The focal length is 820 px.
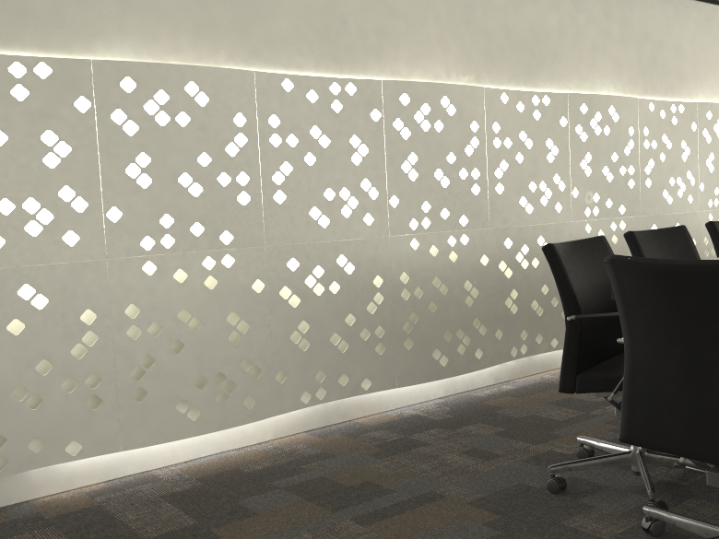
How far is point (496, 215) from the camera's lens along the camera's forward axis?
150 inches

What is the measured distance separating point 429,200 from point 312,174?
621mm

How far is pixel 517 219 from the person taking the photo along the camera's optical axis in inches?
153

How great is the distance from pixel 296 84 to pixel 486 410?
155cm

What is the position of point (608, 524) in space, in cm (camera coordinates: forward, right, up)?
(219, 68, -69)

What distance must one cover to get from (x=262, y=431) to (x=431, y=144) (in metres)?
1.41

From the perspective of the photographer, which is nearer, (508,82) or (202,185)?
(202,185)

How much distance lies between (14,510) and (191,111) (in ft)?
4.66

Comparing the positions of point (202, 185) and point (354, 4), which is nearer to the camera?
point (202, 185)

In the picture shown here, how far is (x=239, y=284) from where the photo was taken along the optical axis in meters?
3.05

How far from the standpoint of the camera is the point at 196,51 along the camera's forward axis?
2974 millimetres

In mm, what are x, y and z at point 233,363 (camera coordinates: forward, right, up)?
(3028, -461, -345)

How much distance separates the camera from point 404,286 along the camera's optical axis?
3.50 metres

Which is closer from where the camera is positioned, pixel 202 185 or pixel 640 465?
pixel 640 465

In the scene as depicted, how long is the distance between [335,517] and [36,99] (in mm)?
1581

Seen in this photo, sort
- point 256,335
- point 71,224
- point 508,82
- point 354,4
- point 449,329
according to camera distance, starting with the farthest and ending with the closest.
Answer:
point 508,82
point 449,329
point 354,4
point 256,335
point 71,224

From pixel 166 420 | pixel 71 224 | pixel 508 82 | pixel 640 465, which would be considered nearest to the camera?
pixel 640 465

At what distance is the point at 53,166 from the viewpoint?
2.70 metres

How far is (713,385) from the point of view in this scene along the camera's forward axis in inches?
66.6

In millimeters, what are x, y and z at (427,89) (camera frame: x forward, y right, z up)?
(3513, 293, 775)

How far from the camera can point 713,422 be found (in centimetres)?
170

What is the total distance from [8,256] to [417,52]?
1908 mm

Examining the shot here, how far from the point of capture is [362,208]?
3.34 m
